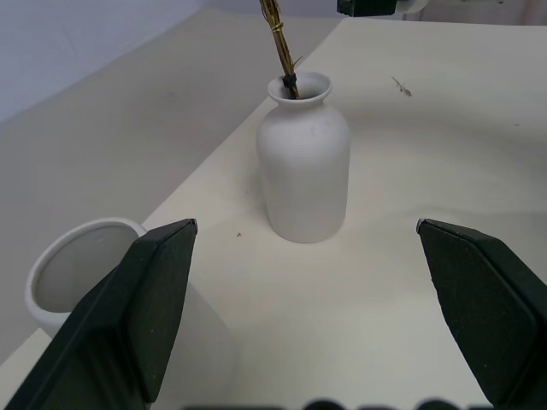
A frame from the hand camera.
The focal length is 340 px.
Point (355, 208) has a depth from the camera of 33.0 cm.
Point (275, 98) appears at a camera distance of 22.8 cm.
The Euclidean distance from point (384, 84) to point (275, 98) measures 31.6 cm.
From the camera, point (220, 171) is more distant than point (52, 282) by 24.5 cm.
